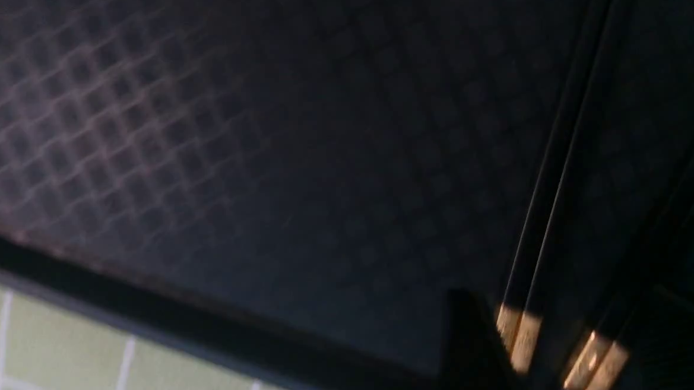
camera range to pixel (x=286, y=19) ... 17 cm.
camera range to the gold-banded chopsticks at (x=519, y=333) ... 19 cm.
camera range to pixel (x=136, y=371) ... 20 cm.
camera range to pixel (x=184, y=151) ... 18 cm.
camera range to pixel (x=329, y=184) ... 18 cm.
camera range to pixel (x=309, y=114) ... 18 cm.
